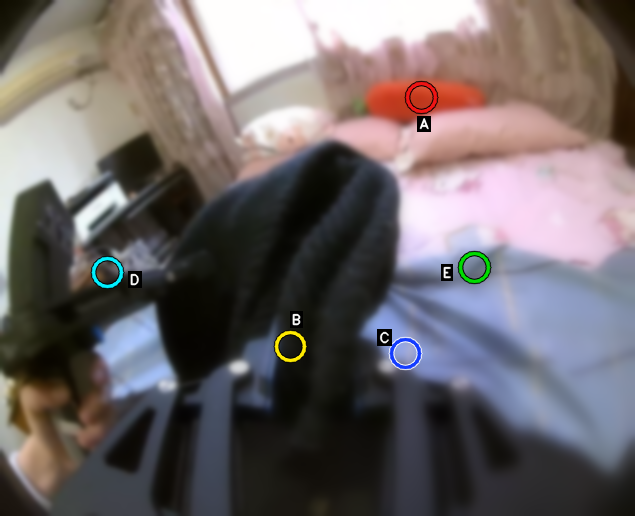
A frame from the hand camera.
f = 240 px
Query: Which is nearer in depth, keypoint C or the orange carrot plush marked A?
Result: Looking at keypoint C and the orange carrot plush marked A, the camera sits closer to keypoint C.
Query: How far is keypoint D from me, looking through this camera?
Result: Relative to the camera, keypoint D sits at a depth of 1.017 m.
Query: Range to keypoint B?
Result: The camera sees keypoint B at a depth of 0.096 m.
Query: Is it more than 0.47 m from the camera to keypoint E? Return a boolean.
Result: false
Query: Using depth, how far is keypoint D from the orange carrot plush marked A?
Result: Measured point to point, keypoint D and the orange carrot plush marked A are 1.748 m apart.
